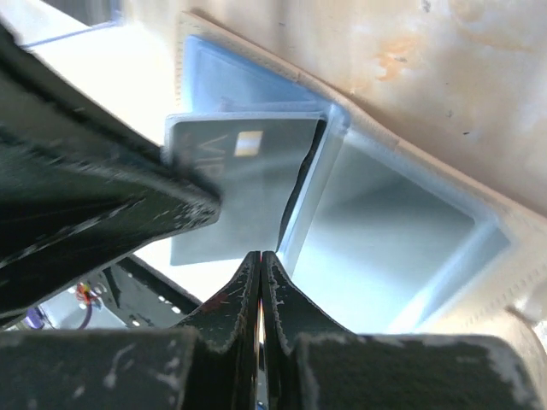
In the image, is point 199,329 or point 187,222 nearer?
point 199,329

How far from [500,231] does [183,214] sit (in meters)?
0.107

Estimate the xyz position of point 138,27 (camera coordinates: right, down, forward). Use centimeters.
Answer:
(-6.3, -8.3, 17.2)

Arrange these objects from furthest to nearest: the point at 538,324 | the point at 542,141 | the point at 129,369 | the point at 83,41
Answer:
the point at 83,41, the point at 538,324, the point at 542,141, the point at 129,369

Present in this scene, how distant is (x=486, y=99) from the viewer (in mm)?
102

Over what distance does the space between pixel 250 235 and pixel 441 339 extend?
0.139 m

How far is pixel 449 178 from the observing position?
0.118 metres

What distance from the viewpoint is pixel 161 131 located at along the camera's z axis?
20.3 centimetres

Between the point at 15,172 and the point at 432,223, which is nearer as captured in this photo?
the point at 15,172

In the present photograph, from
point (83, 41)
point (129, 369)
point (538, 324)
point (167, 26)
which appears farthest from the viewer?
point (83, 41)

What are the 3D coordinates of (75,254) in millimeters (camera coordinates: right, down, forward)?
(-65, 16, 120)

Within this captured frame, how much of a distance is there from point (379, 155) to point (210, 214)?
0.218ft

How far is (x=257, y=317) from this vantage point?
0.303ft

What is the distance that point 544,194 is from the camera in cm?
10.5

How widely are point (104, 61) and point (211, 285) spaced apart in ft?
0.520

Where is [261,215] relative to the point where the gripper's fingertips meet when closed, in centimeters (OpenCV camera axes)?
(-0.1, -1.7, 1.3)

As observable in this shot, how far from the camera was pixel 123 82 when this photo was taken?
20.1 cm

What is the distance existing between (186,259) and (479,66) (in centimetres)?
13.3

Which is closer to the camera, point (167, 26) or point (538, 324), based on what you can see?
point (538, 324)

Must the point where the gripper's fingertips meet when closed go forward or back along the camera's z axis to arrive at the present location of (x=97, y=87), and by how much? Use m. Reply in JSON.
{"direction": "forward", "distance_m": 0.070}

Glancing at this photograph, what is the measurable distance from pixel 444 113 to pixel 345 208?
5.2 cm

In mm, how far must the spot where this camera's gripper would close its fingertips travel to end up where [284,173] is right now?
35

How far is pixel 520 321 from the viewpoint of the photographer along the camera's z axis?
0.425ft

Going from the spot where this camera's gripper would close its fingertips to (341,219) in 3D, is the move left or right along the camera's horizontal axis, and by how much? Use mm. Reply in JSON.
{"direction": "right", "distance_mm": 32}

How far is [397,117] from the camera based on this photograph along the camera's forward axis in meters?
0.119

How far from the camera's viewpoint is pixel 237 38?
0.141 metres

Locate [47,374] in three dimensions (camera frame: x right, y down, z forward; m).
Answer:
(-0.019, 0.014, 0.031)
